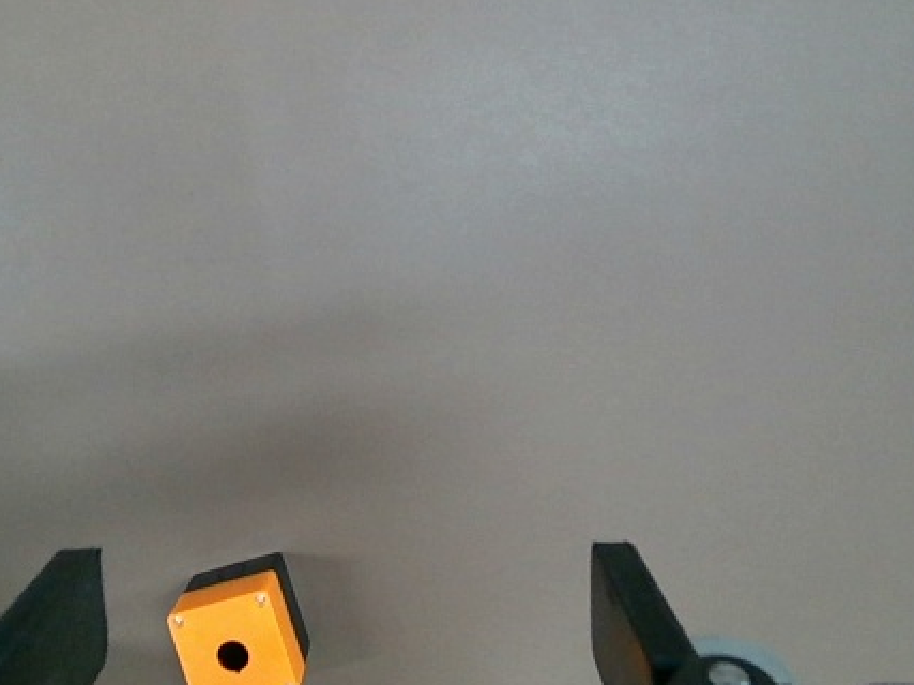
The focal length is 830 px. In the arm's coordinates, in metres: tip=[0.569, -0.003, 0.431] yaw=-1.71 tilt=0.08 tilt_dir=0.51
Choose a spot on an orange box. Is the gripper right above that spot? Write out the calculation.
Orange box: at (238, 634)
Going straight down, the gripper lands at: (411, 309)
Gap right in the image: about -0.117 m
Gap up in the image: about -0.210 m
Image right, in the arm's axes = (cos(yaw), sin(yaw)) = (cos(-1.71), sin(-1.71)) = (-0.139, -0.990)
Image up, in the arm's axes = (-sin(yaw), cos(yaw)) = (0.990, -0.139)
Move = gap right * image right + gap up * image up = -0.117 * (-0.139, -0.990) + (-0.210) * (0.990, -0.139) = (-0.192, 0.145) m
New position = tip + move = (0.569, -0.003) + (-0.192, 0.145) = (0.377, 0.142) m
Length of the move = sqrt((-0.192)^2 + 0.145^2) = 0.241 m
Lined up (within 0.02 m)? 0.241 >= 0.02, so no
